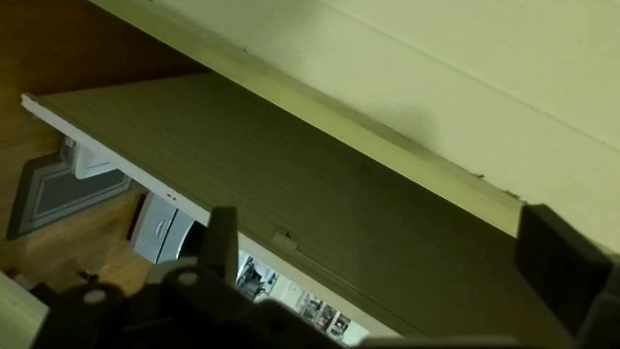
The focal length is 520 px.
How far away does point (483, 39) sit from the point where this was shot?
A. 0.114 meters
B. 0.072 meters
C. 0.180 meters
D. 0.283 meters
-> D.
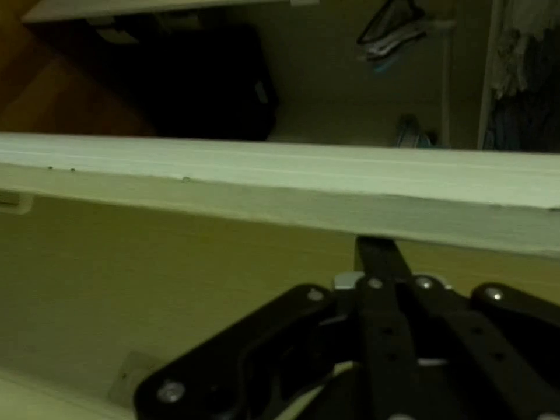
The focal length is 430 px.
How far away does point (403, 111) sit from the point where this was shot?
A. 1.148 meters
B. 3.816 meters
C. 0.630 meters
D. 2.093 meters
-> D.
